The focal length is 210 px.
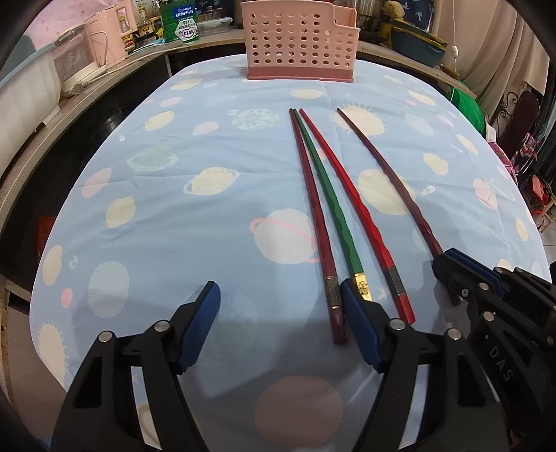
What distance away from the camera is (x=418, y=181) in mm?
169

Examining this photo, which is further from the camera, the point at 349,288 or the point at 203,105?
the point at 203,105

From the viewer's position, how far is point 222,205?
0.156m

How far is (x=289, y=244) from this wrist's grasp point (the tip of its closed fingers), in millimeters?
25

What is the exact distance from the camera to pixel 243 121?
0.218 metres

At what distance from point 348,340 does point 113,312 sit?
0.156 metres

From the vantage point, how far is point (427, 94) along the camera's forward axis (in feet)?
1.055

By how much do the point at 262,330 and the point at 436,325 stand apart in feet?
0.381

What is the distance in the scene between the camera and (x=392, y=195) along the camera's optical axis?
0.160 metres

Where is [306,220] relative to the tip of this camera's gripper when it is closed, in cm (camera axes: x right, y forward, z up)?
(2.0, 1.8, 3.9)

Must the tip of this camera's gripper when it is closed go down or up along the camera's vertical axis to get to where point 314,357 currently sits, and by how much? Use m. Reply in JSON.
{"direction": "down", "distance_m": 0.037}

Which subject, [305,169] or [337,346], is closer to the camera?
[337,346]

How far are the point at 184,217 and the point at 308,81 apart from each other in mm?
287

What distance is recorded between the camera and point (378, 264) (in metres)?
0.129

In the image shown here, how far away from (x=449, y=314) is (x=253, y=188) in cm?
17.8

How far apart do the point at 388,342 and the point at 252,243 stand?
0.100 metres

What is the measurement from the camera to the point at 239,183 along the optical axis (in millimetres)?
167

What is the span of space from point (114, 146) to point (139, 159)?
81mm

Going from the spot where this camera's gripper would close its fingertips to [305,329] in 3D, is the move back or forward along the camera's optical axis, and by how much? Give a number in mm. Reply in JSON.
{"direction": "back", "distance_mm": 21}

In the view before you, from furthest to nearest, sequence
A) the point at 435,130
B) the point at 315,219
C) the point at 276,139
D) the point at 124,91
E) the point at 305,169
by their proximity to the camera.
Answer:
the point at 124,91 → the point at 435,130 → the point at 276,139 → the point at 305,169 → the point at 315,219

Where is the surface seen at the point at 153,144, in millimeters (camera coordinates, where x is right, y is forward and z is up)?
(-145, 205, 95)

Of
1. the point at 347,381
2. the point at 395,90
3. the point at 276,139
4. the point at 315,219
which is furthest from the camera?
the point at 395,90

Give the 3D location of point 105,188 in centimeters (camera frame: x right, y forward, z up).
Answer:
(-18.6, 17.1, 4.0)

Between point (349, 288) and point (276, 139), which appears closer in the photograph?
point (349, 288)

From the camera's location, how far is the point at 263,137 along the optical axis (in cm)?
19.9

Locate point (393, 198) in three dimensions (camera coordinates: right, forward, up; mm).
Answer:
(96, 158, 23)

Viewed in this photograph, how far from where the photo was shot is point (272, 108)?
0.762 ft
